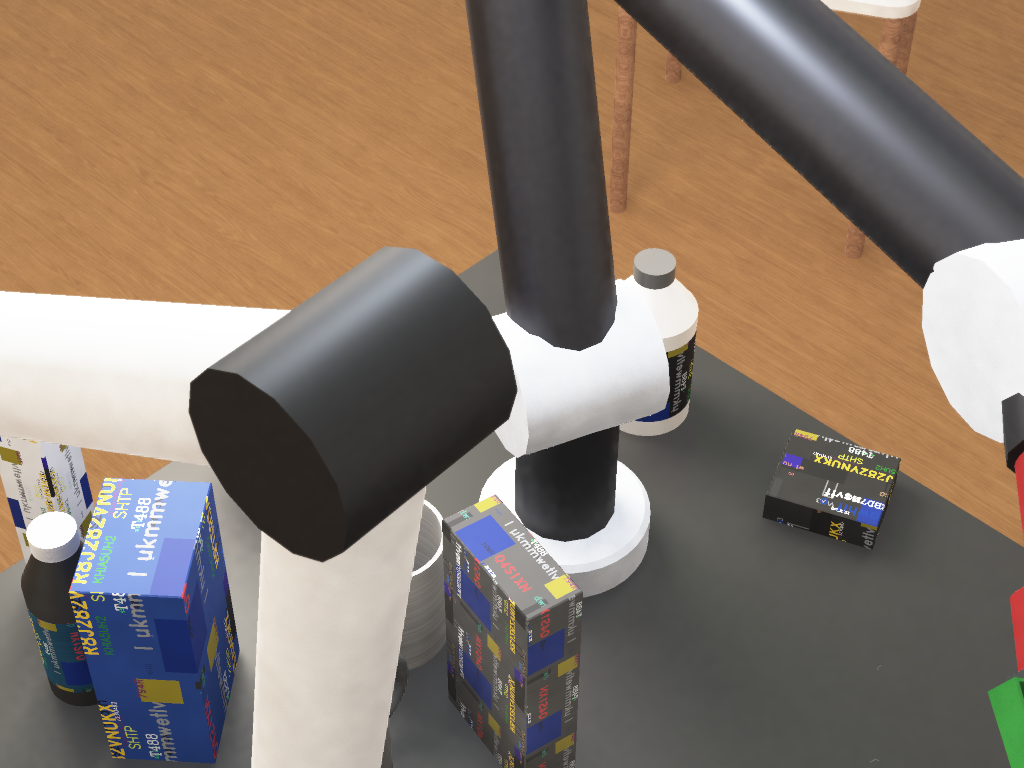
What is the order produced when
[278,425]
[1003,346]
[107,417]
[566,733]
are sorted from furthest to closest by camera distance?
[566,733] > [1003,346] > [107,417] > [278,425]

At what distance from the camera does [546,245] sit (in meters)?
1.08

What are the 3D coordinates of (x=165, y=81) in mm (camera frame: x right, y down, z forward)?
(-605, -528, 3127)

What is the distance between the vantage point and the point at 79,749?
1.14 meters

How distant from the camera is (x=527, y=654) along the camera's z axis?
3.340 ft

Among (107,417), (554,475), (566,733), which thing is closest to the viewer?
(107,417)

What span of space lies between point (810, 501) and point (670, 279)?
7.30 inches

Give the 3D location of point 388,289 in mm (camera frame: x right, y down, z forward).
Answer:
(-40, -31, 586)

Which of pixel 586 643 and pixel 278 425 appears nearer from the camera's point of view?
pixel 278 425

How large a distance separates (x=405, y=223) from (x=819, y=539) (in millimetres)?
1659

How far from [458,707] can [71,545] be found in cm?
26.9

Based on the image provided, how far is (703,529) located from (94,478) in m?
1.36

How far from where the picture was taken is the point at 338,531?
56.9cm

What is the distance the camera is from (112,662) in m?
1.07

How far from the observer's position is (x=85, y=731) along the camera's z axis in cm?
115.4

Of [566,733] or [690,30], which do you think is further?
[566,733]

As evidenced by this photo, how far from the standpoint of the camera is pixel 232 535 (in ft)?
4.18

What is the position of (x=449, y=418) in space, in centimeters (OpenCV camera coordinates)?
(-2.0, 1.1, 58.3)

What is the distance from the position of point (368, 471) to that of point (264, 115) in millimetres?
2568

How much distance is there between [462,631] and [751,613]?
23.2 centimetres

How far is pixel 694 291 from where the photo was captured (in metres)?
2.73

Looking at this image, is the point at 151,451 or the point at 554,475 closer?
the point at 151,451

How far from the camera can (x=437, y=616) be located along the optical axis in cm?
117.4
